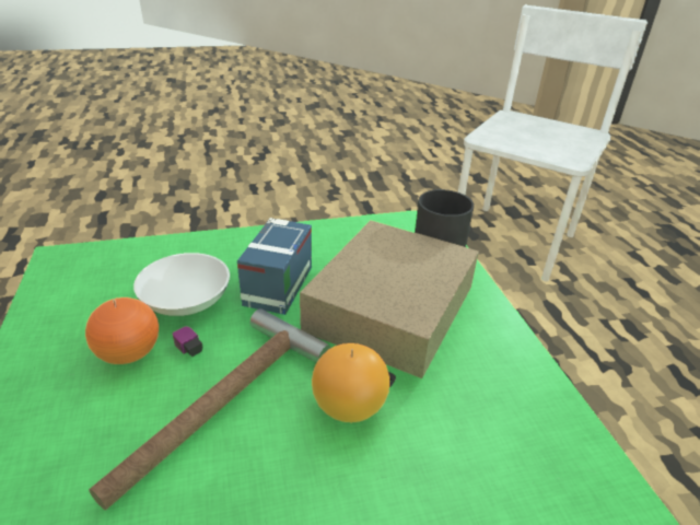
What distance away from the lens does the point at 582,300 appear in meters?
1.87

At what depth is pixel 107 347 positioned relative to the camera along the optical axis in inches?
22.87

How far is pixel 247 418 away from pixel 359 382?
137mm

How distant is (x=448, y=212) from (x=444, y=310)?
239 mm

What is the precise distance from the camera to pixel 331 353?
0.55 m

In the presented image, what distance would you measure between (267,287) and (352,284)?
115mm

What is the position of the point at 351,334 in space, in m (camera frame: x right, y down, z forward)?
(0.002, 0.088, 0.636)

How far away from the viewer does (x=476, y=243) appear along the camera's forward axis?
215.7 centimetres

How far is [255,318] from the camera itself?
2.177 feet

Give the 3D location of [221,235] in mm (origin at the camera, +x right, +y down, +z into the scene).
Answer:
(-212, -44, 861)

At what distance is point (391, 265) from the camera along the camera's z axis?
695 mm

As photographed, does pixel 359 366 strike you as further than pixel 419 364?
No

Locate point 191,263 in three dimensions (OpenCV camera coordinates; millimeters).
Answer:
(-230, 1, 757)

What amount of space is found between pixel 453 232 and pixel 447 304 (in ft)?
0.50

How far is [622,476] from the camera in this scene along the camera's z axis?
20.59 inches

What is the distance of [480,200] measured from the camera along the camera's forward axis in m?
2.46

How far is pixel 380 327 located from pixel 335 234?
0.30 metres

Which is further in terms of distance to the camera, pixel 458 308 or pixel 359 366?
pixel 458 308

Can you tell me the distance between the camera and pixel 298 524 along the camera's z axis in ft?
1.55

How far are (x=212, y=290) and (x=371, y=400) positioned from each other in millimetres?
314

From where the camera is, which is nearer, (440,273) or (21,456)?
(21,456)
